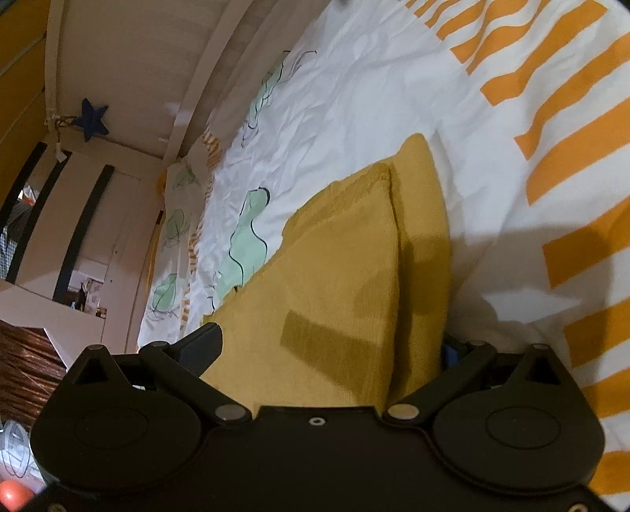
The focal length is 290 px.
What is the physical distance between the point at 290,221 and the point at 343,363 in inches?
5.68

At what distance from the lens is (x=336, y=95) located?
0.262 meters

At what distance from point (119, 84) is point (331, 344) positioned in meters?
1.334

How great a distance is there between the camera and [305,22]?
55.0 cm

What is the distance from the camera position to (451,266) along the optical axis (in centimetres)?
12.0

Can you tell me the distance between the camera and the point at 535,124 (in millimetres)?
91

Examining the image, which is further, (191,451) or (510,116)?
(510,116)

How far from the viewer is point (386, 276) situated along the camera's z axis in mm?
136

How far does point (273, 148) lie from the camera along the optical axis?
1.319 ft

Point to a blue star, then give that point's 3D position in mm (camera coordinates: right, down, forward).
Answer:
[92, 119], at (-1062, -635, 961)

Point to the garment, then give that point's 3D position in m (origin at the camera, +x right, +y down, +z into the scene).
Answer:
(339, 284), at (0.012, 0.017, 0.167)

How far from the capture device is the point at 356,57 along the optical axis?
9.69 inches

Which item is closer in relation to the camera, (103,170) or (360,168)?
(360,168)

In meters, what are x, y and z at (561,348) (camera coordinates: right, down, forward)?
(0.078, 0.030, 0.067)

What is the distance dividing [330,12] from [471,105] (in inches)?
17.93

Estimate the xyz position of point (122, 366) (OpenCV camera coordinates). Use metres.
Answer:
(-0.062, 0.035, 0.072)

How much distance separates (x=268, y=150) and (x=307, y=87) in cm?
11.7

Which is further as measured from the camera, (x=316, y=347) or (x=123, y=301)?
(x=123, y=301)

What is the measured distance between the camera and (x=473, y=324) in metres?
0.102
